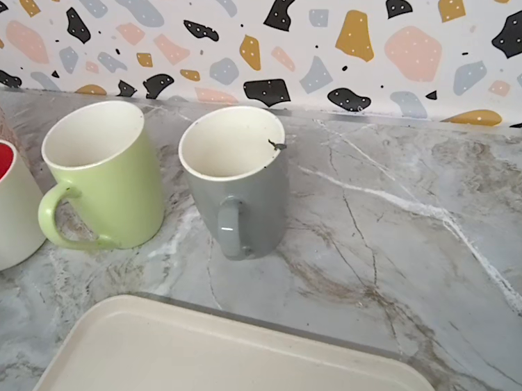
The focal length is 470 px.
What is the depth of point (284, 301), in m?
0.367
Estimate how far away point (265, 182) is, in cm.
33.4
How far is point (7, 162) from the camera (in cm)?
42.5
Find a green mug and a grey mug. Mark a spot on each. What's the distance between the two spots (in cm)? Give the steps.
Green mug: pixel (105, 178), depth ≈ 35.8 cm
Grey mug: pixel (230, 148), depth ≈ 38.6 cm
Difference across the image ≈ 9.6 cm
Depth difference = 38.6 - 35.8 = 2.8 cm
Straight-line distance = sqrt(difference across the image^2 + depth difference^2) = sqrt(9.6^2 + 2.8^2) = 10.0 cm
